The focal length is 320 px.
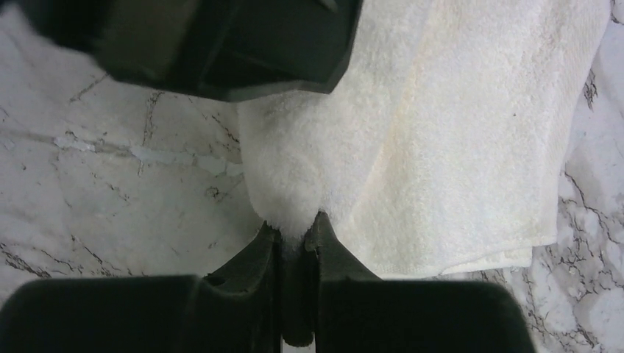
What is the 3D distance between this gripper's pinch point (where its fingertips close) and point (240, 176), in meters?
0.034

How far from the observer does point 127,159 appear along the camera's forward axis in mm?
136

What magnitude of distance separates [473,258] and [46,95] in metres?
0.218

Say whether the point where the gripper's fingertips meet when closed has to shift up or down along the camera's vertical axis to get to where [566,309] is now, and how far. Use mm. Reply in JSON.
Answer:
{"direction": "down", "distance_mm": 78}

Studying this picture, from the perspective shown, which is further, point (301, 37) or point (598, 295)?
point (598, 295)

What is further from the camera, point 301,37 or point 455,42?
point 455,42

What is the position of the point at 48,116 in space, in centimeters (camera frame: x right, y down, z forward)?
(-10.6, -2.5, 12.6)

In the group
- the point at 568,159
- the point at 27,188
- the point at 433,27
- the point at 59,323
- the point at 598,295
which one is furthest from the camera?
the point at 598,295

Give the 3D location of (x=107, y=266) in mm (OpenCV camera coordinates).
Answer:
(-92, 39, 139)

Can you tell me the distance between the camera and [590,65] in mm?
189

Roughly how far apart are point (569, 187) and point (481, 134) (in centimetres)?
10.0

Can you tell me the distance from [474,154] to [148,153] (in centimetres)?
16.2

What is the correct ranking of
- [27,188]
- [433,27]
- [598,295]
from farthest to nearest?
[598,295], [433,27], [27,188]

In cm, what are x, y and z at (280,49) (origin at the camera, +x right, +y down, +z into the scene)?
(-0.7, -2.8, 6.9)

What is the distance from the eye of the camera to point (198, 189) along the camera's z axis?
0.146 meters

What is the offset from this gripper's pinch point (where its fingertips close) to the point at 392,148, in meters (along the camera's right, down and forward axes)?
(0.045, -0.033, 0.008)

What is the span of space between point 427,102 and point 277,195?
90mm

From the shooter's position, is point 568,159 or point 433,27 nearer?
point 433,27

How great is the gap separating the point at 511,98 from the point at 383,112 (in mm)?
80

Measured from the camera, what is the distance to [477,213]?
177 millimetres

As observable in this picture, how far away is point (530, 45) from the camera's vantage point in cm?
17.1

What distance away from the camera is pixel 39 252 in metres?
0.131

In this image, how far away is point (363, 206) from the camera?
0.519ft

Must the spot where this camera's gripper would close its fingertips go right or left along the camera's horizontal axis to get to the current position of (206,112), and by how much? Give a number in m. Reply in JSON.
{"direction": "left", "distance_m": 0.042}

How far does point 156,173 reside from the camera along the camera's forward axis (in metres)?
0.140

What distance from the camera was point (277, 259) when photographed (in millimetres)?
90
